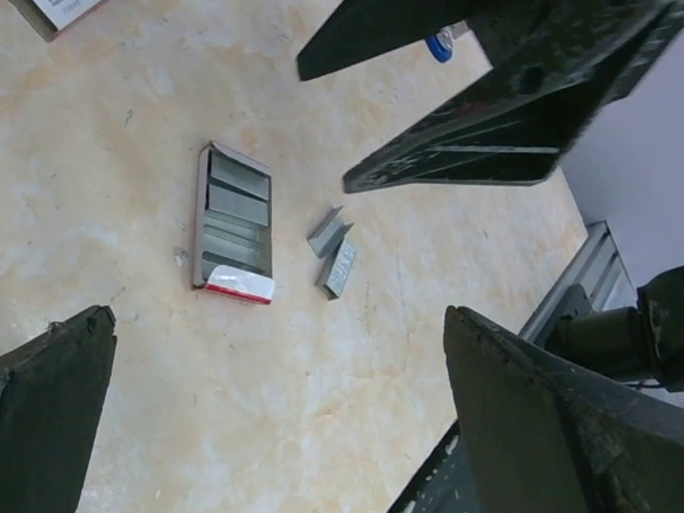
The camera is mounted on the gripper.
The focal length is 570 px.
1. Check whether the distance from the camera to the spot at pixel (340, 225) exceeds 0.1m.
Yes
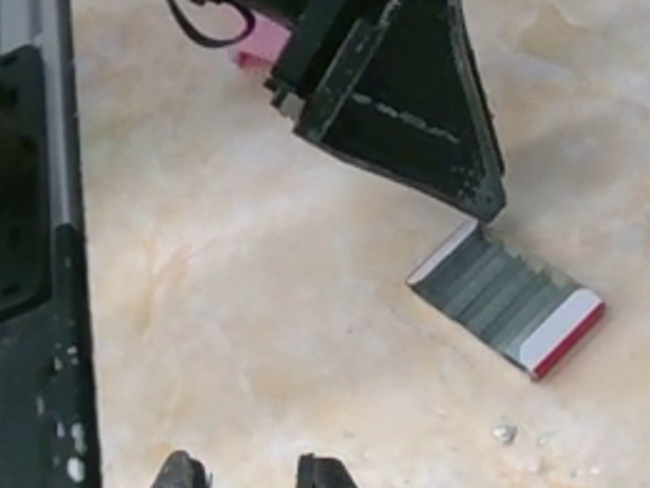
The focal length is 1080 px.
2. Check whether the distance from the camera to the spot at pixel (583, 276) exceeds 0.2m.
Yes
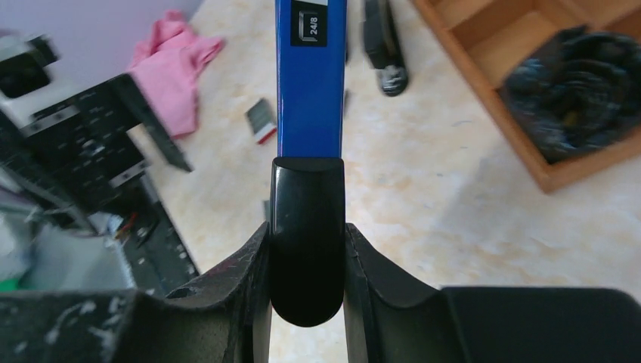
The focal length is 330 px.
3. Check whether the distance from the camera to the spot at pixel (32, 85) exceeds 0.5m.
No
